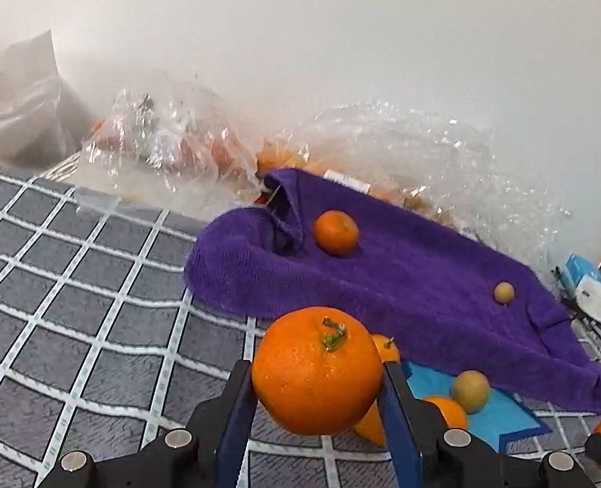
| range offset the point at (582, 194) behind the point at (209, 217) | 227 millimetres |
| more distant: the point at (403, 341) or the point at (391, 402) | The point at (403, 341) |
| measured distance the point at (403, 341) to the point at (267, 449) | 117 millimetres |
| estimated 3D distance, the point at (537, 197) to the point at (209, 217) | 452 millimetres |
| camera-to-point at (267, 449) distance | 146 millimetres |
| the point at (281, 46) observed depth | 455 millimetres |
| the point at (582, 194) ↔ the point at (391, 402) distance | 690 millimetres |
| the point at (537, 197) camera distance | 444 millimetres |
